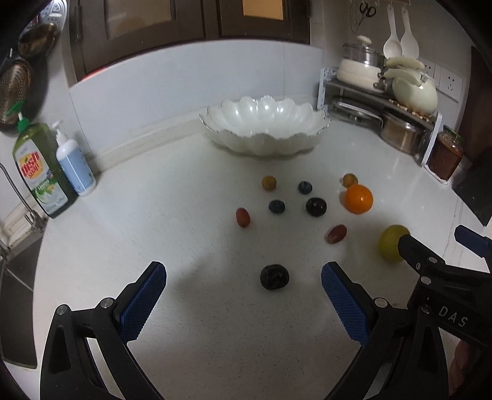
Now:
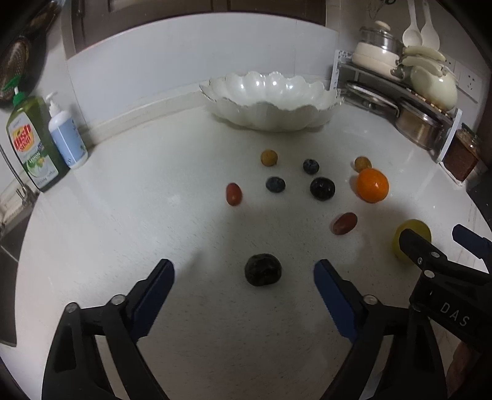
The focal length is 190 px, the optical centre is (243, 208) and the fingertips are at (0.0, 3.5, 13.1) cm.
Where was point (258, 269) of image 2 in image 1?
[271, 277]
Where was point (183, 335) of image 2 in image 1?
[214, 335]
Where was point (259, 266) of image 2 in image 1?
[271, 274]
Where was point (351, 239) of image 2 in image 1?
[342, 247]
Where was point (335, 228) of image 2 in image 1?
[328, 239]
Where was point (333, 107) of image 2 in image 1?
[321, 131]
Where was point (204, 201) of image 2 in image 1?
[216, 223]
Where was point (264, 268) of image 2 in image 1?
[275, 276]
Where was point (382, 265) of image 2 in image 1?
[371, 265]
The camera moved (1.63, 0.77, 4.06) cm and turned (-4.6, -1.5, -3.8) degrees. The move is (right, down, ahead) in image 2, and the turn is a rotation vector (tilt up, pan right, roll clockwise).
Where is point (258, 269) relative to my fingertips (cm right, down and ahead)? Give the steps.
In image 1: (271, 277)
Lens distortion: too large to triangulate
Estimated depth ≈ 13.9 cm
Right of the camera = (x − centre x) × depth ÷ focal length = (258 − 243) × 13.9 ÷ 190 = 1.1 cm
Down from the camera = (y − centre y) × depth ÷ focal length = (269 − 208) × 13.9 ÷ 190 = 4.5 cm
Offset = (right, down, depth) − fingertips = (1.1, 4.5, 13.9) − (0.0, 3.5, 13.1) = (1.1, 1.0, 0.8) cm
Between the fingers? maybe
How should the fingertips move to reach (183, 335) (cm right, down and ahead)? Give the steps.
In image 1: (214, 335)
Lens distortion: too large to triangulate
Estimated depth ≈ 12.2 cm
Right of the camera ≈ -4.8 cm
Down from the camera ≈ 10.2 cm
Offset = (right, down, depth) − fingertips = (-4.8, 10.2, 12.2) − (0.0, 3.5, 13.1) = (-4.8, 6.7, -0.9) cm
Between the fingers? no
